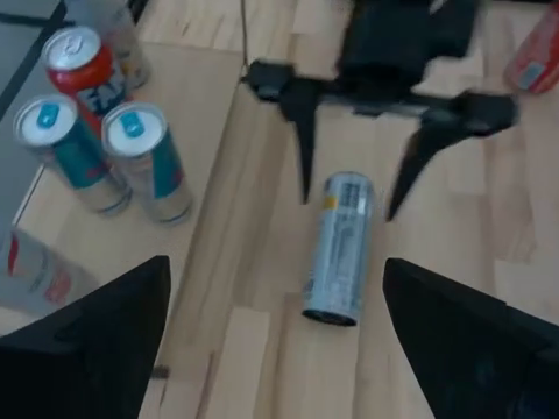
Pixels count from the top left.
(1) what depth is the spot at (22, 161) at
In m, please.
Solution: 1.440 meters
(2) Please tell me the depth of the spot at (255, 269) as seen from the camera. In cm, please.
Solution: 42.2 centimeters
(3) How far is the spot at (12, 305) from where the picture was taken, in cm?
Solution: 26.5 centimeters
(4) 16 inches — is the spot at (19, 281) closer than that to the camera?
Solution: yes
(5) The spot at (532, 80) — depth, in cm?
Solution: 51.6 centimeters
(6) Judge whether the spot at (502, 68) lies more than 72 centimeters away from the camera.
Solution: no
